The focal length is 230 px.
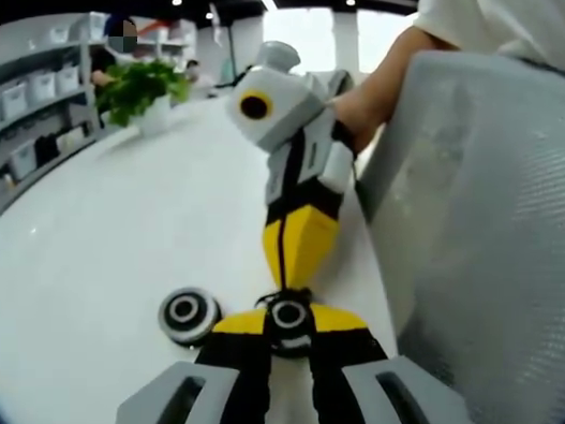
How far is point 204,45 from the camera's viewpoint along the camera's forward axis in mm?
3718

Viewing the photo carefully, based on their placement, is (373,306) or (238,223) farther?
(238,223)

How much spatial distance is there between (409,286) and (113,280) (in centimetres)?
26.3

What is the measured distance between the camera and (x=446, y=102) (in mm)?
157

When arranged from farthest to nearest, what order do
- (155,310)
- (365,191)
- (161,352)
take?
(365,191)
(155,310)
(161,352)

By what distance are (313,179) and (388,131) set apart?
0.546 ft

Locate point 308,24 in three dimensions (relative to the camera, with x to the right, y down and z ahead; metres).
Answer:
(0.543, -3.965, 3.617)

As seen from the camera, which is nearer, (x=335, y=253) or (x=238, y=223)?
(x=335, y=253)

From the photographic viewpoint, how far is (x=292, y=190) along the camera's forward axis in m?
0.17

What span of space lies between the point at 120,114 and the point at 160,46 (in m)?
2.98

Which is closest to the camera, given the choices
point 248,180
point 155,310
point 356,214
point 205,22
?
point 155,310

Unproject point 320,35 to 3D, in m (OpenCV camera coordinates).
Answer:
(0.795, -3.716, 3.747)

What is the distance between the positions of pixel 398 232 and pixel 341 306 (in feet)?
0.32

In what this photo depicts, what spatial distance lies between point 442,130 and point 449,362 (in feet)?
0.63

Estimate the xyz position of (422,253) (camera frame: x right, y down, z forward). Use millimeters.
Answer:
(114, 35, 159)

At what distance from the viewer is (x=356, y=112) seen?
8.75 inches

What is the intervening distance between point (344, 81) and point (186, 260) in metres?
0.88

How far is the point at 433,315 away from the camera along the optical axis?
0.410ft

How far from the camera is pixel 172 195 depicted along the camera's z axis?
29.3cm

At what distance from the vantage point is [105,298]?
0.489ft

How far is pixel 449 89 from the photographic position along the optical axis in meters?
0.15

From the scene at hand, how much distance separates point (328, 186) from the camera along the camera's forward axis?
140mm

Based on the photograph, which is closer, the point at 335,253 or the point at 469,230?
the point at 469,230
